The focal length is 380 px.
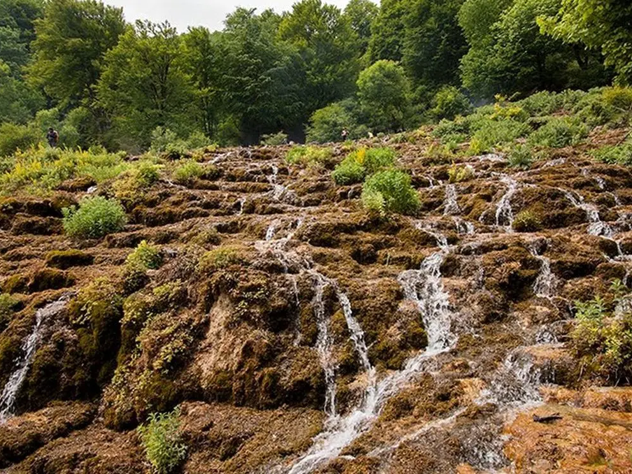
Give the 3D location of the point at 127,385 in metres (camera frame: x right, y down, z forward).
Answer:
(-2.91, 2.30, 6.12)

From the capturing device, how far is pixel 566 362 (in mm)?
5079

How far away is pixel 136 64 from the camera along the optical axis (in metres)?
26.9

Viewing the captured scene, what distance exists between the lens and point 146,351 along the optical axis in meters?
6.35

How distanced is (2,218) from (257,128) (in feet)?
86.7

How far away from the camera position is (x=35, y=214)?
11949 millimetres

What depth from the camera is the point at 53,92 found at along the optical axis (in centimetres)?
3202

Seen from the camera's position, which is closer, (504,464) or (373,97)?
(504,464)

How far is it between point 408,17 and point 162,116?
2480 centimetres

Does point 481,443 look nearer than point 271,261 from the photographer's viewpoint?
Yes

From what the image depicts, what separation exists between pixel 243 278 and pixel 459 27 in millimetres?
36937

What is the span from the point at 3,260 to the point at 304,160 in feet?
33.9

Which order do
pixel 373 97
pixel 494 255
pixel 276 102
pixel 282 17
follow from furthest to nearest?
pixel 282 17, pixel 276 102, pixel 373 97, pixel 494 255

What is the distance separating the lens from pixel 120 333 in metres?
6.81

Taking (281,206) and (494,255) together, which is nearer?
(494,255)

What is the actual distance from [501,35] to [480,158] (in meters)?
16.1

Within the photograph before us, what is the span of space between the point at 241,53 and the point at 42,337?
32198mm

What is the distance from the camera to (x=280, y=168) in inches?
629

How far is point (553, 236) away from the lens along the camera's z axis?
315 inches

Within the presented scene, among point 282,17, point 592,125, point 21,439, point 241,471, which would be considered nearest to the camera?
point 241,471

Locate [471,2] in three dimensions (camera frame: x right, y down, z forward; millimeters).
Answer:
(12031, -18037, 28904)

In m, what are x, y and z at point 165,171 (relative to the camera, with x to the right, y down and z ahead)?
(-5.90, -2.58, 15.56)

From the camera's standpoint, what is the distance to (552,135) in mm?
14917
